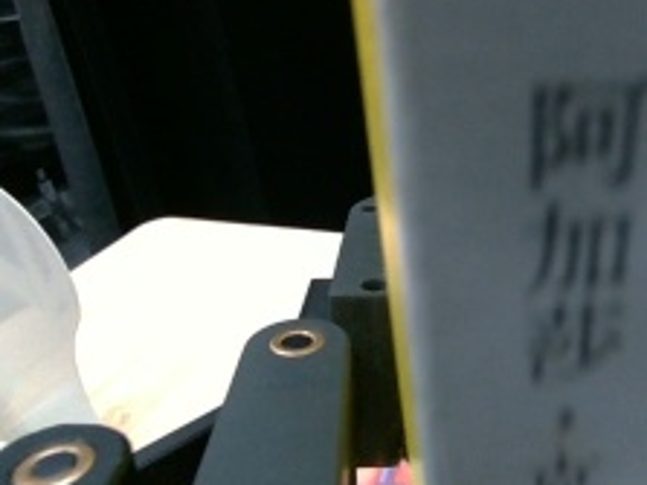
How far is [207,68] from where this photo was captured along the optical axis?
51.87 inches

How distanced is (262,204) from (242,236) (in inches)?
32.61

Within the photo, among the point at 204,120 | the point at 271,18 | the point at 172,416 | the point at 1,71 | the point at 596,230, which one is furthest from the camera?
the point at 1,71

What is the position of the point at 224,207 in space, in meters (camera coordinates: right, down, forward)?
(-0.212, -0.077, 1.463)

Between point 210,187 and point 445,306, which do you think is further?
point 210,187

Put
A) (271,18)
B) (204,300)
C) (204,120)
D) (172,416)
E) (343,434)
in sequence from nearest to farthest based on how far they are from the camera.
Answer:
(343,434) < (172,416) < (204,300) < (271,18) < (204,120)

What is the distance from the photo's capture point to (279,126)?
1291mm

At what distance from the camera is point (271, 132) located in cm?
130.8

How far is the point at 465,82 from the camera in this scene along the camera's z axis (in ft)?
0.108

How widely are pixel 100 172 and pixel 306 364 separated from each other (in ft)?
4.983

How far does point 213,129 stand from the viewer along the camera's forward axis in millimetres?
1380

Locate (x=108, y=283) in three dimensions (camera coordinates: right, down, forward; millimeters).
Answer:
(-170, 33, 543)

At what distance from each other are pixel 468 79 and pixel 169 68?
1412 mm

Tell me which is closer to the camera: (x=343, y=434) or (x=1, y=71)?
(x=343, y=434)

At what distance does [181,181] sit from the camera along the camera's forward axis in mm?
1496

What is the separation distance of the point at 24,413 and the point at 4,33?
69.79 inches

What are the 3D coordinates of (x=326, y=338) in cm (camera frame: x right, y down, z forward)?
(0.1, 1.2, 7.9)

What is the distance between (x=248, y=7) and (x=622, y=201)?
1.260 m

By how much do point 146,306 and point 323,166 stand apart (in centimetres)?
82.3

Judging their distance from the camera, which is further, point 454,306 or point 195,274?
point 195,274

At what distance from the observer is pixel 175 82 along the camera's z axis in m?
1.375

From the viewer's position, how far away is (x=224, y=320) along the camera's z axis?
1.518 feet

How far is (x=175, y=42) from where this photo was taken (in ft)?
4.357
